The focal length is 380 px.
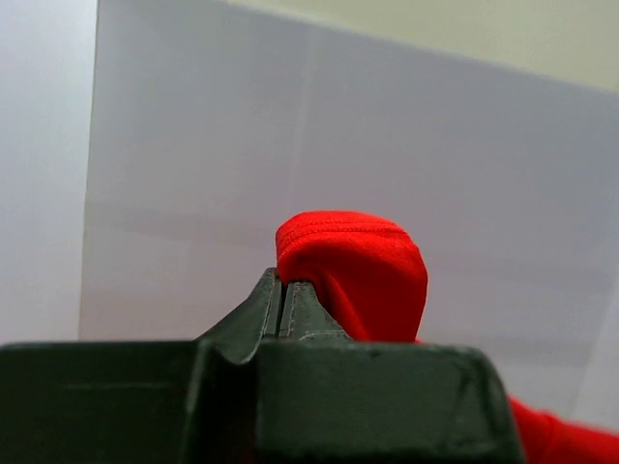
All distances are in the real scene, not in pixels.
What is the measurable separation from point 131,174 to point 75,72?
190mm

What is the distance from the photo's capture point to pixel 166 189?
72.3 cm

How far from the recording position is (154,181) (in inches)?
28.23

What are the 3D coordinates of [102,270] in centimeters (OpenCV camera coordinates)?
(-39.4, 6.8, 74.3)

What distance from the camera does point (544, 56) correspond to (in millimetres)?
778

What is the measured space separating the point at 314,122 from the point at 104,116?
0.384 meters

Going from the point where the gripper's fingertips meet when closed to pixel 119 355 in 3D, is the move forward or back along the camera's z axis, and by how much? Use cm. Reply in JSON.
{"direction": "back", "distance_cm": 11.5}

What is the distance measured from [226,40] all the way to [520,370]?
0.998m

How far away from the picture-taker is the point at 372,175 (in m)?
0.772

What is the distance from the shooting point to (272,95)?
71.0 centimetres

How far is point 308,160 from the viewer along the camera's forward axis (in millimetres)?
748

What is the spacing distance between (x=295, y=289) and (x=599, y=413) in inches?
45.15

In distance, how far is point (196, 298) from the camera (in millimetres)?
781

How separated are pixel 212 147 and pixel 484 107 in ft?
1.816

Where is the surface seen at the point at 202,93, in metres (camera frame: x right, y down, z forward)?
(-0.182, -0.261, 0.693)

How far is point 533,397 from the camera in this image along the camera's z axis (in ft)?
3.130

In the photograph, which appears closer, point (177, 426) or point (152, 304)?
point (177, 426)

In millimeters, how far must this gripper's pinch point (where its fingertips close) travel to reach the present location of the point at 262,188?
613

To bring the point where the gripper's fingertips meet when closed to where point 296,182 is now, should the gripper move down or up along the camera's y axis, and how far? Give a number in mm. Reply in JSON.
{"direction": "up", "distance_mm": 123}

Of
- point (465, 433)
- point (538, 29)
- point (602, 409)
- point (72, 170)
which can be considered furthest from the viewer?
point (602, 409)

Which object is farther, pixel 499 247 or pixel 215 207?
pixel 499 247

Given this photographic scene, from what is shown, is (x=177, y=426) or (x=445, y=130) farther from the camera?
(x=445, y=130)

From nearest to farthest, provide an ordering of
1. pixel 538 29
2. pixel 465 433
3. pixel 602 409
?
pixel 465 433
pixel 538 29
pixel 602 409

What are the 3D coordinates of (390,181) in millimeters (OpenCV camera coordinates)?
(181, -112, 780)

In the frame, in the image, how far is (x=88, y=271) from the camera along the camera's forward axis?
0.740 m

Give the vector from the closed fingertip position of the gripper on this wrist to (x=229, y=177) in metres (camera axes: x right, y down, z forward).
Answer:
(-0.135, -0.129, 0.585)

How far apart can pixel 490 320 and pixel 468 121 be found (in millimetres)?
461
